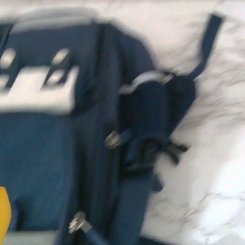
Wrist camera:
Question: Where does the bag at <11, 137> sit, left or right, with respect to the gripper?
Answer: left

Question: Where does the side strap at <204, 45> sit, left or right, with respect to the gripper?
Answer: right

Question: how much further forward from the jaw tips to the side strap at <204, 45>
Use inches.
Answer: 14.5

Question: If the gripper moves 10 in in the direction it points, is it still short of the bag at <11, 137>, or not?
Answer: no

